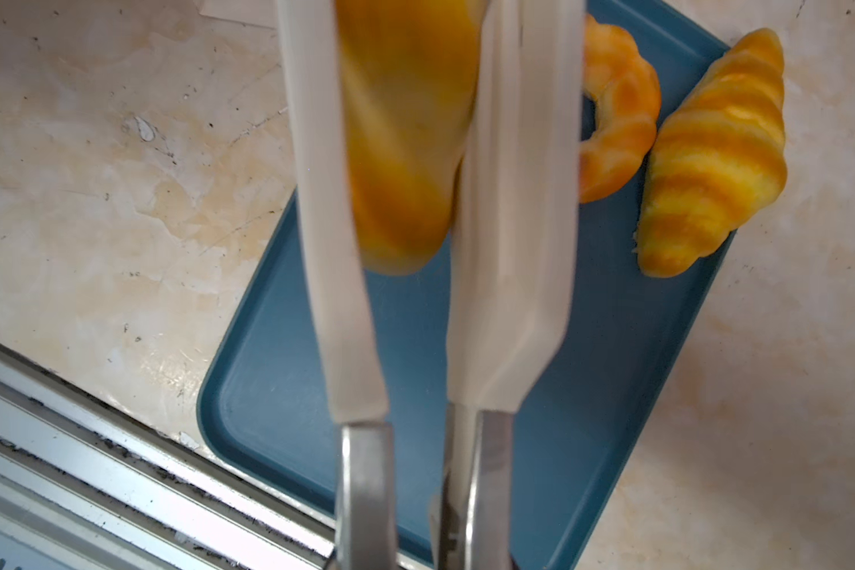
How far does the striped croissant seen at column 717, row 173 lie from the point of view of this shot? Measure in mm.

Approx. 223 millimeters

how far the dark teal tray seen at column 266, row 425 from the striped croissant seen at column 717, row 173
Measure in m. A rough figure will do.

Approx. 0.31 meters

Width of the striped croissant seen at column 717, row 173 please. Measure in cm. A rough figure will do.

Approx. 8 centimeters

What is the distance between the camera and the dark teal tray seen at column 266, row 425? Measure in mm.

Approx. 252 millimeters

